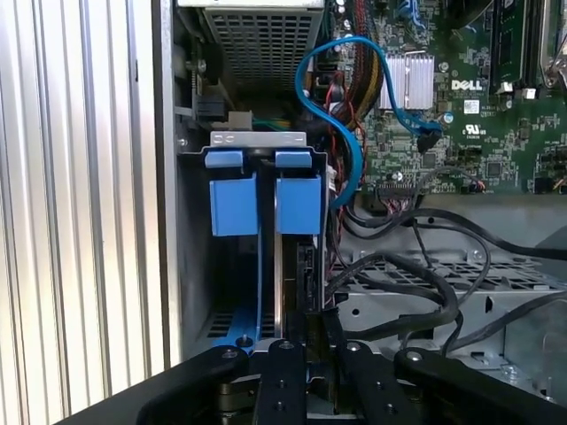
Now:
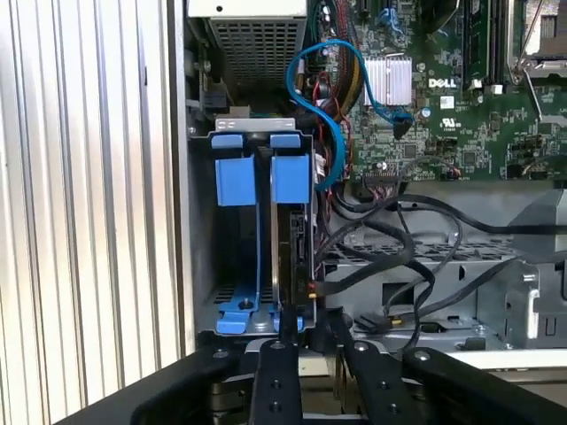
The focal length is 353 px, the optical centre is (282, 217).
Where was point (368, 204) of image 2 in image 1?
[382, 219]
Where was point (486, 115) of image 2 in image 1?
[514, 122]
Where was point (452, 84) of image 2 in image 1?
[477, 86]
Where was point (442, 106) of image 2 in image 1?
[466, 111]
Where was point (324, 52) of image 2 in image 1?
[336, 48]
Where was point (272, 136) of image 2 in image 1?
[278, 153]
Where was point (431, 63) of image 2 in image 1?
[454, 62]
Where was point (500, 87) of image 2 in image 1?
[532, 91]
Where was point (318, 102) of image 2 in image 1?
[330, 107]
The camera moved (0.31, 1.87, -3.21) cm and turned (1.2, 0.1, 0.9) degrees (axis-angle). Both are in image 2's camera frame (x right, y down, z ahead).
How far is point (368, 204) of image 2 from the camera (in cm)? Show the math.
Match in image 1: (382, 219)
Lens distortion: small
With the camera's turn undone = (382, 219) rotated by (-1.2, -0.1, -0.9) degrees = (381, 225)
Disparity in y = 225 - 204 = 21 px
Pixels from centre = 225 - 217 = 8 px
Depth = (focal length * move down - pixels from centre * move ahead) / disparity = (353 * 1.87 - 8 * (-3.21)) / 21 = (660.11 - (-25.68)) / 21 = 685.79 / 21 = 32.7 cm
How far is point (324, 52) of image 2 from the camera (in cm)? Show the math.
Match in image 1: (336, 48)
Lens distortion: small
With the camera's turn undone = (336, 48) rotated by (-1.2, -0.1, -0.9) degrees = (332, 56)
Disparity in x = 332 - 324 = 8 px, too small to triangulate
Depth ~ 31.4 cm
